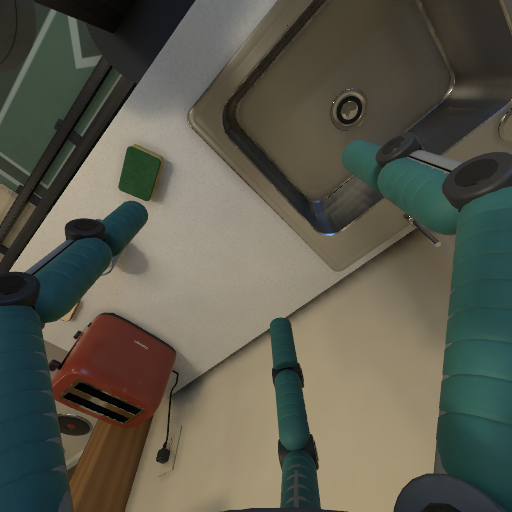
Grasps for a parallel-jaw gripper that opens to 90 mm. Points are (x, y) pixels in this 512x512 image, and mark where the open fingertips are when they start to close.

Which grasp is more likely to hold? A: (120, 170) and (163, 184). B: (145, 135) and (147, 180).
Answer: A

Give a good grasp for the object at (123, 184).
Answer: [[121, 163], [163, 181]]

